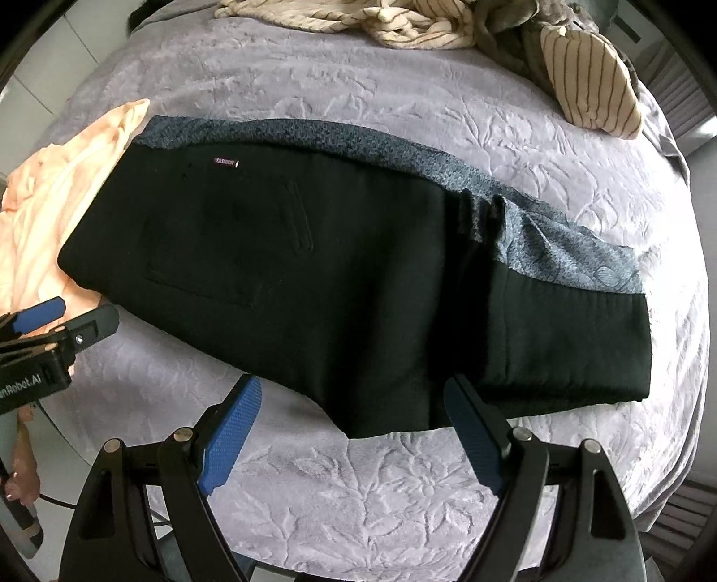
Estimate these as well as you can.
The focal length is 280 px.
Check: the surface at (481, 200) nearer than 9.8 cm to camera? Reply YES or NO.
NO
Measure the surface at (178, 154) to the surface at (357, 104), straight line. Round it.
17 cm
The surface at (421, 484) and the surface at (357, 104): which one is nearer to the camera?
The surface at (421, 484)
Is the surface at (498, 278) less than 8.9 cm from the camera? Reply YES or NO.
NO
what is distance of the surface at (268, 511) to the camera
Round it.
16 cm
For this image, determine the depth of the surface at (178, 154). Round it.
18 cm
